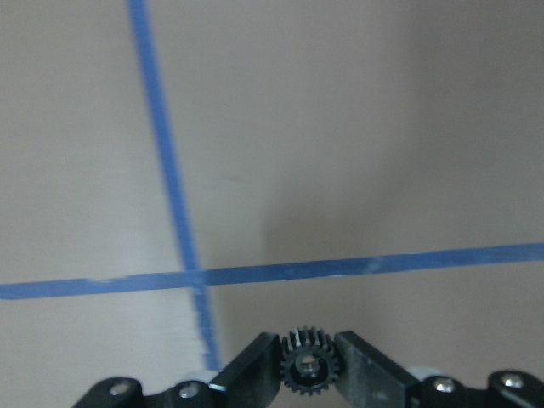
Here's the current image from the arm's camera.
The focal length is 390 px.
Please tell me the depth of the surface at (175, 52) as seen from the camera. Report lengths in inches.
Approx. 8.0in.
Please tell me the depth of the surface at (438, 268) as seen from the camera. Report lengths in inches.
Approx. 8.5in.
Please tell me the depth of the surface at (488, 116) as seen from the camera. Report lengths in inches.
Approx. 8.0in.
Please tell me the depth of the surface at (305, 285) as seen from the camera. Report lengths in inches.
Approx. 8.7in.
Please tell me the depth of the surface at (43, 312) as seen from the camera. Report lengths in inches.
Approx. 9.0in.
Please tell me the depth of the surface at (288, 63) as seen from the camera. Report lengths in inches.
Approx. 8.0in.
